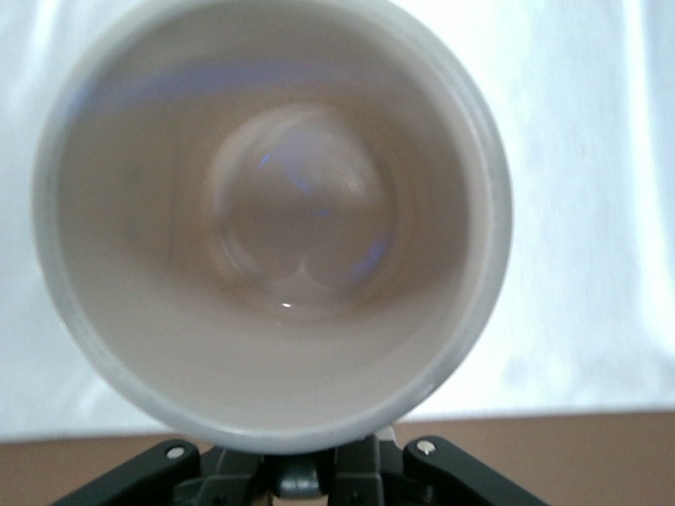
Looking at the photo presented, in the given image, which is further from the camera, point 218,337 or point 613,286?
point 613,286

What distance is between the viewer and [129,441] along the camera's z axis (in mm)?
237

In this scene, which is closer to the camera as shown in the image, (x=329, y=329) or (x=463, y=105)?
(x=329, y=329)

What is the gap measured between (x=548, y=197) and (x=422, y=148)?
12.4 cm

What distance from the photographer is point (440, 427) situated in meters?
0.238

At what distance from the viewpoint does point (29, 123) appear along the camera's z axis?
24.5 centimetres

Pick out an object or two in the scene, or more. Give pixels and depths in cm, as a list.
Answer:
- cloth (591, 211): 24.2 cm

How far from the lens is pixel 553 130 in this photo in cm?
24.5

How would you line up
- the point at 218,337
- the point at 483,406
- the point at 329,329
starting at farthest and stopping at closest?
1. the point at 483,406
2. the point at 329,329
3. the point at 218,337

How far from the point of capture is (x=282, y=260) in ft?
0.559

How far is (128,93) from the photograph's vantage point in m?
0.097

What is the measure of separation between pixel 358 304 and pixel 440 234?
44 millimetres

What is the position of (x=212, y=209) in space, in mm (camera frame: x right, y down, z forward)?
(-51, -18, 163)

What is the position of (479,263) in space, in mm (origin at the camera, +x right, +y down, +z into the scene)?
(63, 4, 184)

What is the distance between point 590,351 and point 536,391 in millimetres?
40

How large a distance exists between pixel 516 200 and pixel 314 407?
0.651ft

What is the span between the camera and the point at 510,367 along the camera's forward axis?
0.238 m

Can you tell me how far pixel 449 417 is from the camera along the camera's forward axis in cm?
23.8
